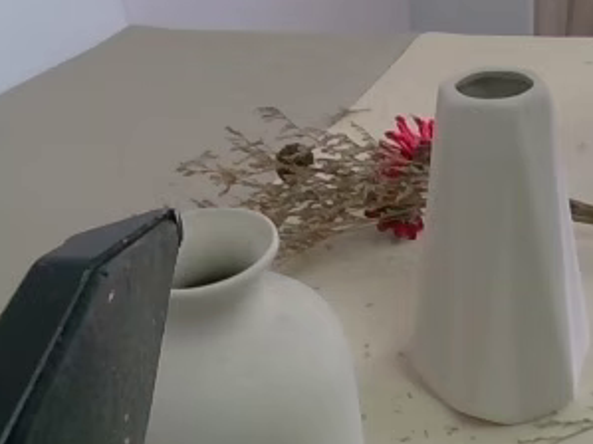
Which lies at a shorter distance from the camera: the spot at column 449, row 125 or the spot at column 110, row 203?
spot at column 449, row 125
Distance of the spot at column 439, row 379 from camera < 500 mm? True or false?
True
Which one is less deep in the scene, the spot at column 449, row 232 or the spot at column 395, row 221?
spot at column 449, row 232
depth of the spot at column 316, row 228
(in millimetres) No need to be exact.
473
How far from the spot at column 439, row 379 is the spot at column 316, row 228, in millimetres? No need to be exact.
157
